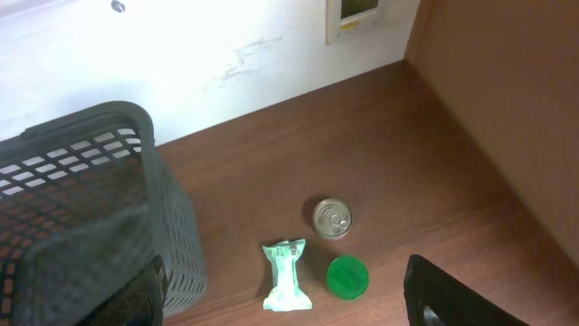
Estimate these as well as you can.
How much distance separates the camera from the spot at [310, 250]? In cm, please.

56.6

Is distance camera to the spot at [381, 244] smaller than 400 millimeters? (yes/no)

No

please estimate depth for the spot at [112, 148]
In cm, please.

47.0

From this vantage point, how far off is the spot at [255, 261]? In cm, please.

56.6

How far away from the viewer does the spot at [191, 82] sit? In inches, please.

23.7

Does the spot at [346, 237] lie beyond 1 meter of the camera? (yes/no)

No

